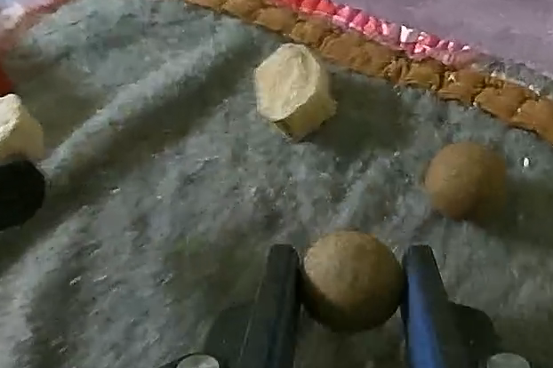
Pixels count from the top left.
Q: If I tell you to grab whichever is farther right in the image, which do you take, the round brown fruit at <350, 278> or the pale chunk?
A: the round brown fruit
Q: In a swap of the pale chunk and the round brown fruit at <350, 278>, is the pale chunk's trip across the image toward the right or left?
A: right
